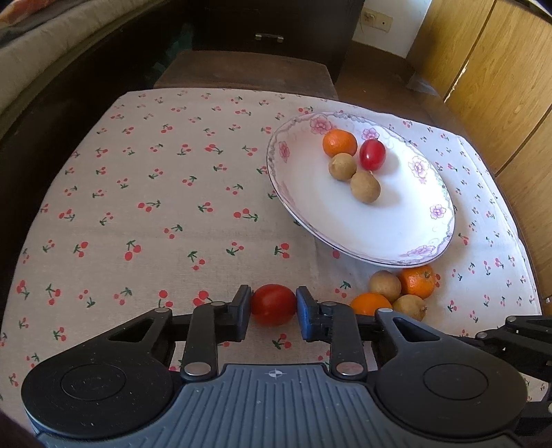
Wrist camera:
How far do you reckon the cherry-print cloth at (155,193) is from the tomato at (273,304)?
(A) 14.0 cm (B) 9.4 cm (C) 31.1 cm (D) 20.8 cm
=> (A) 14.0 cm
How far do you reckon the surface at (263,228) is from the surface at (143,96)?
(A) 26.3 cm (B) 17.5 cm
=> (A) 26.3 cm
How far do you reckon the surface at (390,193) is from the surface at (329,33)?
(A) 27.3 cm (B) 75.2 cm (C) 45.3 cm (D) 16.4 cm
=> (B) 75.2 cm
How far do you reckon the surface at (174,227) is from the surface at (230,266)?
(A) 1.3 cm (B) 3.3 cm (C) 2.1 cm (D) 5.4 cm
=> (D) 5.4 cm
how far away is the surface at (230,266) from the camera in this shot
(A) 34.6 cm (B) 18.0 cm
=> (B) 18.0 cm
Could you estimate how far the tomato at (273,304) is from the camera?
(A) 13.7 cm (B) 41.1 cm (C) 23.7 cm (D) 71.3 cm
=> (A) 13.7 cm
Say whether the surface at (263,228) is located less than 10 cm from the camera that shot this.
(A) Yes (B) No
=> (B) No
